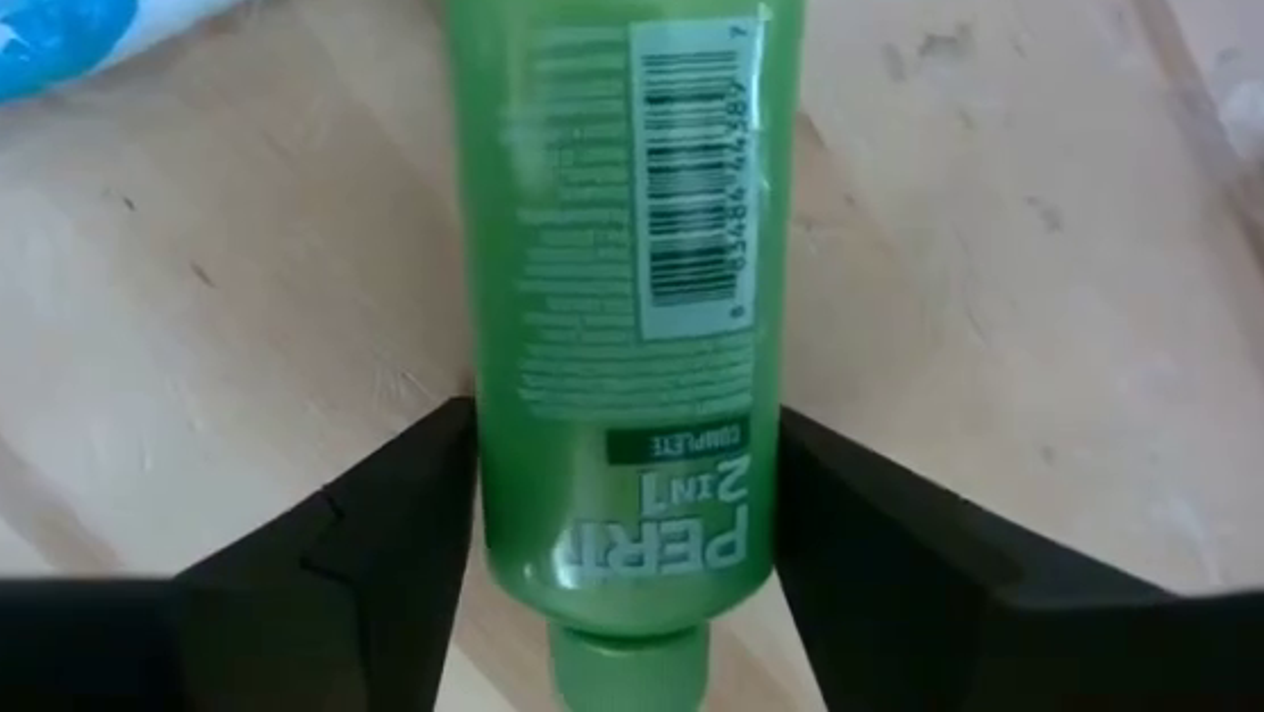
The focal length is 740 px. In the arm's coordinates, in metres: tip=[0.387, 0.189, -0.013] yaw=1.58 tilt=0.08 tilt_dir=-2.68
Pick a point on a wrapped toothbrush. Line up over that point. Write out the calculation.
Wrapped toothbrush: pixel (46, 7)
Spot straight below the gripper: (618, 432)
Error right in the image ~ -0.065 m
Error up in the image ~ 0.057 m
Image right, in the arm's axes = (cos(yaw), sin(yaw)) = (cos(1.58), sin(1.58)) = (-0.009, 1.000)
Image up, in the arm's axes = (-sin(yaw), cos(yaw)) = (-1.000, -0.009)
Move = error right * image right + error up * image up = -0.065 * (-0.009, 1.000) + 0.057 * (-1.000, -0.009) = (-0.056, -0.066) m
New position = tip + move = (0.387, 0.189) + (-0.056, -0.066) = (0.331, 0.123) m
Distance to move = sqrt((-0.056)**2 + (-0.066)**2) = 0.087 m
Lined up before the move (within 0.02 m)? 0.087 >= 0.02, so no
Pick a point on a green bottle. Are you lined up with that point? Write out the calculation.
Green bottle: pixel (628, 255)
Spot straight below the gripper: (618, 432)
Error right in the image ~ -0.002 m
Error up in the image ~ 0.032 m
Image right, in the arm's axes = (cos(yaw), sin(yaw)) = (cos(1.58), sin(1.58)) = (-0.009, 1.000)
Image up, in the arm's axes = (-sin(yaw), cos(yaw)) = (-1.000, -0.009)
Move = error right * image right + error up * image up = -0.002 * (-0.009, 1.000) + 0.032 * (-1.000, -0.009) = (-0.032, -0.002) m
New position = tip + move = (0.387, 0.189) + (-0.032, -0.002) = (0.355, 0.187) m
Distance to move = sqrt((-0.032)**2 + (-0.002)**2) = 0.032 m
Lined up (within 0.02 m)? 0.032 >= 0.02, so no
